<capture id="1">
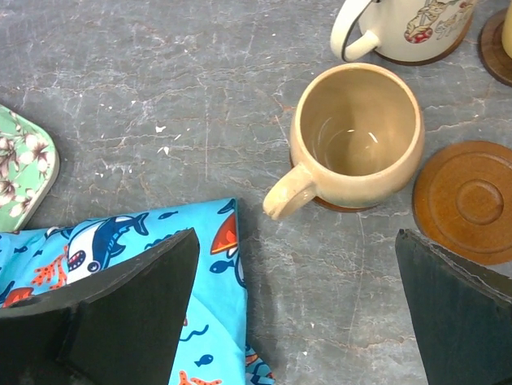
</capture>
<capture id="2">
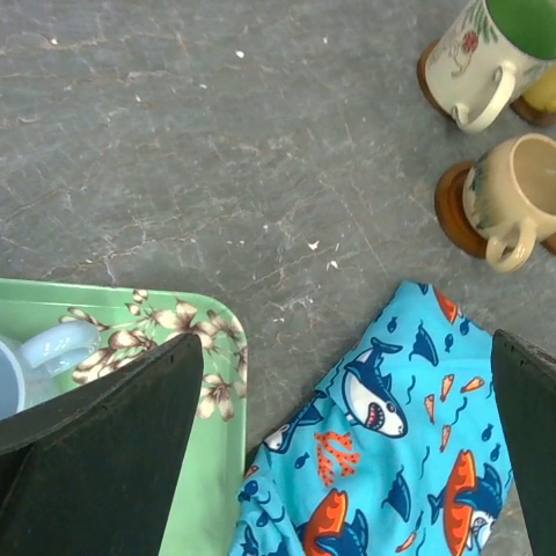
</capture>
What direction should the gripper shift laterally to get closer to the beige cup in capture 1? right
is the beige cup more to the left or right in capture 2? right
